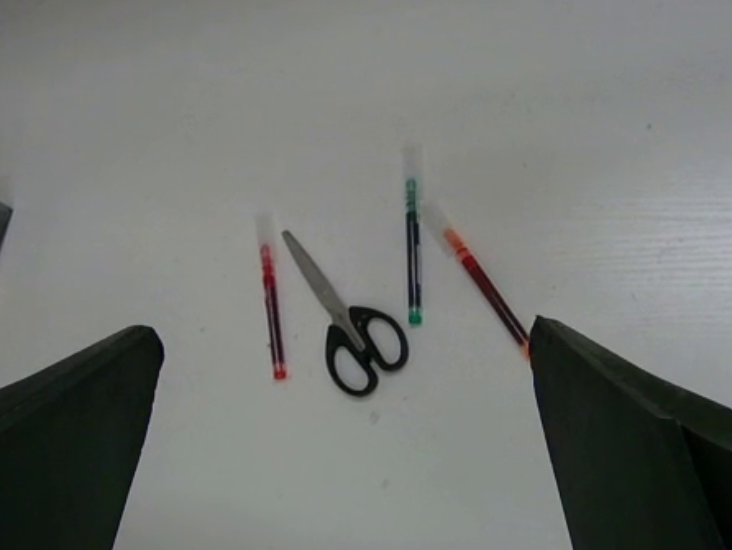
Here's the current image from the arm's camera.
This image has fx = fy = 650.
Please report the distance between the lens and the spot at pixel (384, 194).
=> 509 millimetres
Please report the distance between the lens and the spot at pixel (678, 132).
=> 426 millimetres
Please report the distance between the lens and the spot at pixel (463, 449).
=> 435 millimetres
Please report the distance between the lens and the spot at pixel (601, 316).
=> 419 millimetres
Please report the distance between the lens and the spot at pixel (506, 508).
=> 415 millimetres
